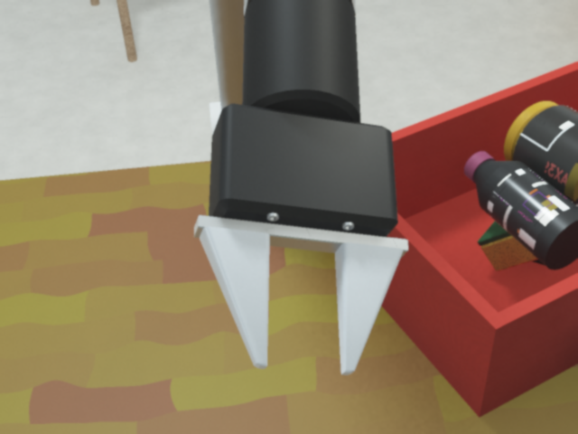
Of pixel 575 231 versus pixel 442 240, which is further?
pixel 442 240

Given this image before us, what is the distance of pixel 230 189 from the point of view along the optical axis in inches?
14.25

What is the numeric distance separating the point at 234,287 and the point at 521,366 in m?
0.460

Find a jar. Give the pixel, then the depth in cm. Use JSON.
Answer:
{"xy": [547, 145], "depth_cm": 81.0}

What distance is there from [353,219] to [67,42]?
2342mm

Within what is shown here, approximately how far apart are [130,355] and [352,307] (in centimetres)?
50.5

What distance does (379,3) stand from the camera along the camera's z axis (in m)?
2.654

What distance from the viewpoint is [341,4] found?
414 mm

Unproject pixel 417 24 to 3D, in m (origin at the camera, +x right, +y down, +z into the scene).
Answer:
(0.383, -0.571, 2.547)

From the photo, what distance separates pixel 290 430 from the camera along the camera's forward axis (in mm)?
758

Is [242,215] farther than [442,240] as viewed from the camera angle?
No

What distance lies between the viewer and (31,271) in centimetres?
91.8

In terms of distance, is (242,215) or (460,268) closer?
(242,215)

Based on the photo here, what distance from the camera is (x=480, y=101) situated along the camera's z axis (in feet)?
2.996

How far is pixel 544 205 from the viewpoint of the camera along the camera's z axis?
760 mm

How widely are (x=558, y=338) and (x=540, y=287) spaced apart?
129mm

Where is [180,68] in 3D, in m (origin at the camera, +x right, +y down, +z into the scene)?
(-0.308, -0.420, 2.418)

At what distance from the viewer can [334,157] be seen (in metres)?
0.383
